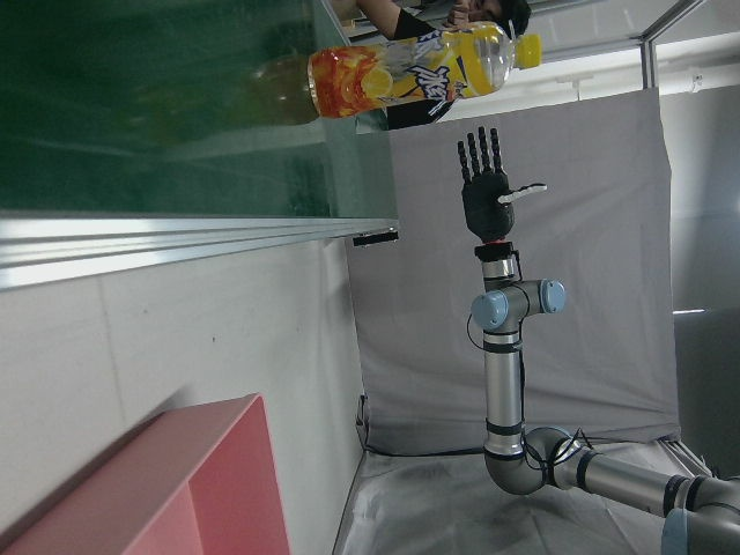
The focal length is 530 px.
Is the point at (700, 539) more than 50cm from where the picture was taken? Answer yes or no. yes
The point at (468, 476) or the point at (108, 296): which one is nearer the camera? the point at (108, 296)
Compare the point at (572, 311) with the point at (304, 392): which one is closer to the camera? the point at (304, 392)
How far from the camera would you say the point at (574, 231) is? 154cm
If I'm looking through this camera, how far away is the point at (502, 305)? 109cm
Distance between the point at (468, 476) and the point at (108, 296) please 122cm
